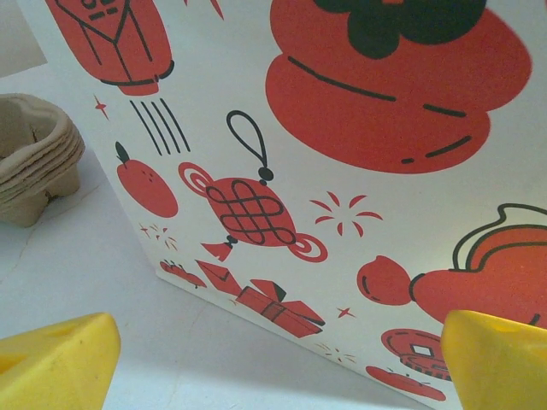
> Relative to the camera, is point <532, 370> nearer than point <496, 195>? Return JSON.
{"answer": true}
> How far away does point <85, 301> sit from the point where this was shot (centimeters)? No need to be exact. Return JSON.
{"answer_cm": 24}
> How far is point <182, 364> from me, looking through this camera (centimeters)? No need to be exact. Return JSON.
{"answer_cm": 21}
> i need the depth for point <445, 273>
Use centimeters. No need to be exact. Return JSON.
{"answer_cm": 11}
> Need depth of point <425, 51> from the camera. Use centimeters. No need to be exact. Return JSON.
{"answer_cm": 7}
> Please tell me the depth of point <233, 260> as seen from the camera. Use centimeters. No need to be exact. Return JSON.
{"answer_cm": 17}
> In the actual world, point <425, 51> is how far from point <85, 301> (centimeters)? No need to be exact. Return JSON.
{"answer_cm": 26}
